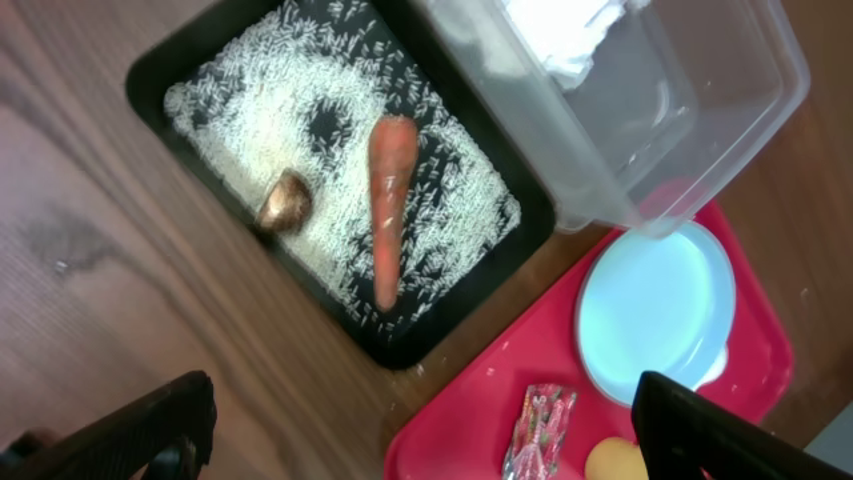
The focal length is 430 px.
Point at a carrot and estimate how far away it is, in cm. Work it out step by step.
Position in the image: (392, 151)
Edge pixels: (392, 116), (392, 306)
Apparent size = 306 − 116 = 190 px
Physical size ≈ 14.3 cm
Distance from the camera = focal length × physical size / apparent size = 430 × 14.3 / 190 = 32.4 cm
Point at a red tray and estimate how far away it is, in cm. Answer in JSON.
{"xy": [448, 447], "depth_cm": 38.4}
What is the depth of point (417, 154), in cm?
31.7
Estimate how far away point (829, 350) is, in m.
0.521
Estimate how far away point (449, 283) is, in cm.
36.6
